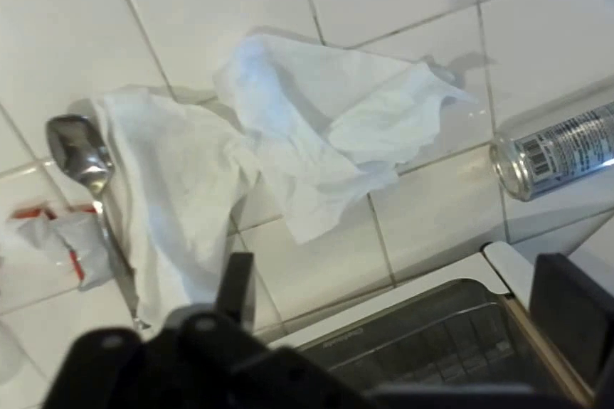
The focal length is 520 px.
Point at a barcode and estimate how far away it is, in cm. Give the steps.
Location: (536, 156)
Edges: (529, 140), (543, 173)
Span in the image = sqrt((543 - 529)**2 + (173 - 140)**2) = 36 px
Actual span ~ 2.6 cm
Distance = focal length * actual span / span in the image = 520 * 2.6 / 36 = 37.6 cm
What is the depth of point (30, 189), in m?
0.39
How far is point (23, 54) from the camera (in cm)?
34.1
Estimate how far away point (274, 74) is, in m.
0.36
